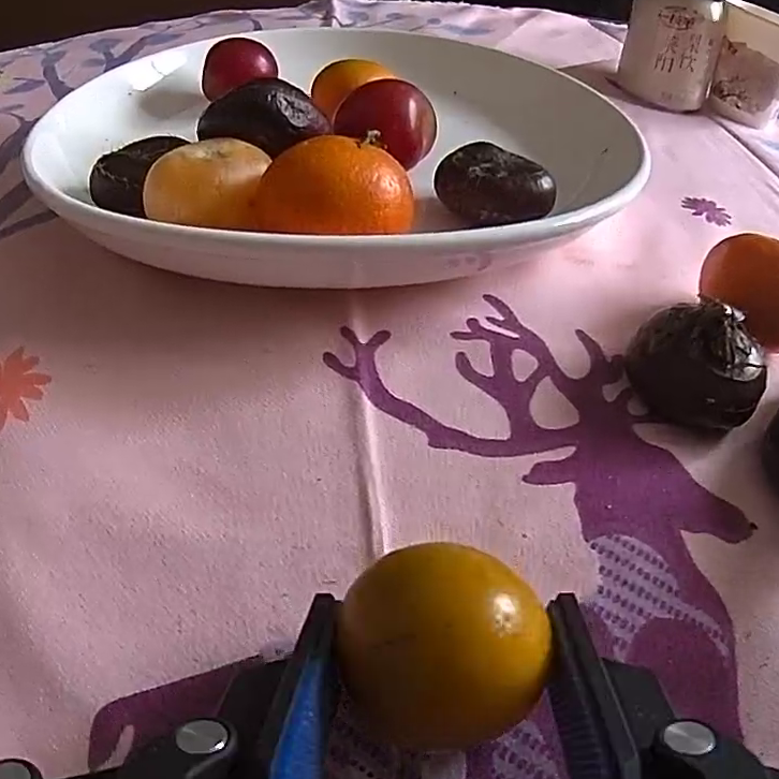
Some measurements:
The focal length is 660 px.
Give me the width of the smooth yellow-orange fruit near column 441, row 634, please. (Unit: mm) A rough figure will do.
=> 35
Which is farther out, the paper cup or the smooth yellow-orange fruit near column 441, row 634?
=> paper cup
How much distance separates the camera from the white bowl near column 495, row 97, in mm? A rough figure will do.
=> 312
